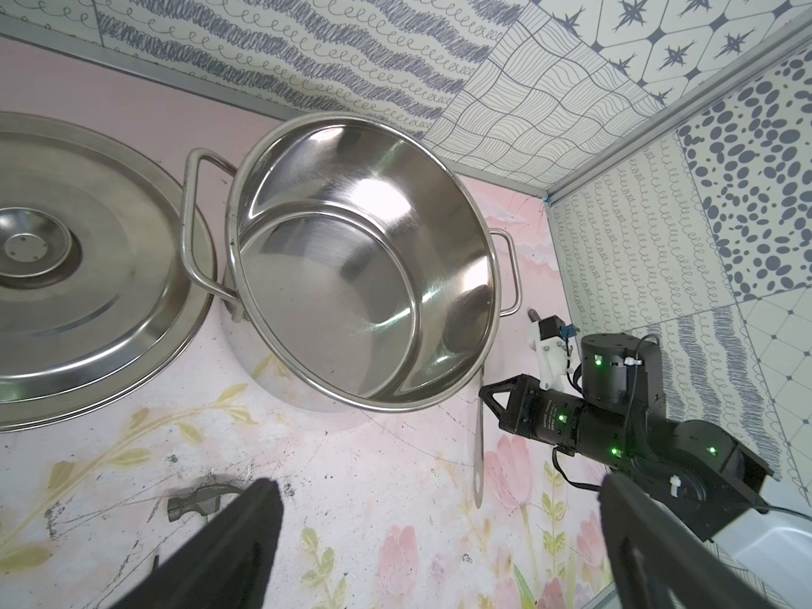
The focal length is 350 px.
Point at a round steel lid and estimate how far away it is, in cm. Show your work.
Pixel: (77, 307)
Edge pixels: (81, 128), (81, 413)
Size in the image = 413 − 128 = 285 px
Actual size ≈ 26.0 cm
Depth = focal length × actual size ÷ size in the image = 350 × 26.0 ÷ 285 = 31.9 cm
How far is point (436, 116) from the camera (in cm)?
56.8
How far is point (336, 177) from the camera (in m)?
0.405
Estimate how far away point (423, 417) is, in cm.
47.5
